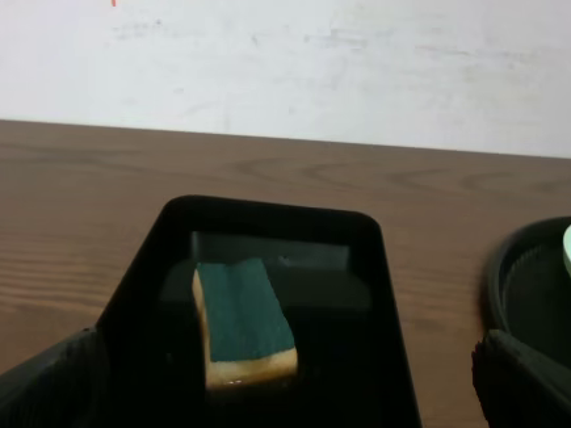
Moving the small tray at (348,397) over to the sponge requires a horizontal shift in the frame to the left.
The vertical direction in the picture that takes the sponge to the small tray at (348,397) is down.
